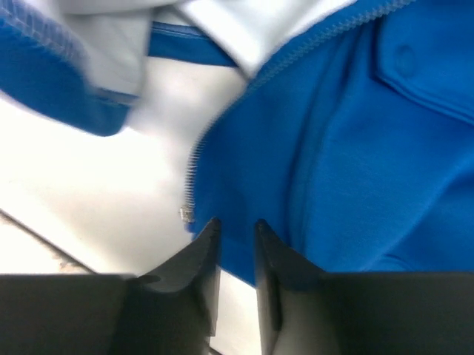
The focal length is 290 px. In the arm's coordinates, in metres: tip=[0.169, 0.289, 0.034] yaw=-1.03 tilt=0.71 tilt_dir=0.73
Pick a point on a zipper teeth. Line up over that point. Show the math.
Zipper teeth: pixel (318, 40)
Going straight down, the gripper lands at: (245, 209)
Error right in the picture ≈ 0.039 m
Error up in the picture ≈ 0.092 m
Picture right, in the arm's axes = (cos(yaw), sin(yaw)) = (cos(-1.03), sin(-1.03)) = (0.515, -0.857)
Picture up, in the arm's axes = (-sin(yaw), cos(yaw)) = (0.857, 0.515)
Move = error right * picture right + error up * picture up = 0.039 * (0.515, -0.857) + 0.092 * (0.857, 0.515) = (0.099, 0.014) m
Target = tip + move = (0.169, 0.289) + (0.099, 0.014) = (0.268, 0.303) m
Distance to move = sqrt(0.099^2 + 0.014^2) = 0.100 m
Lined up before moving (within 0.02 m)? 0.100 >= 0.02, so no
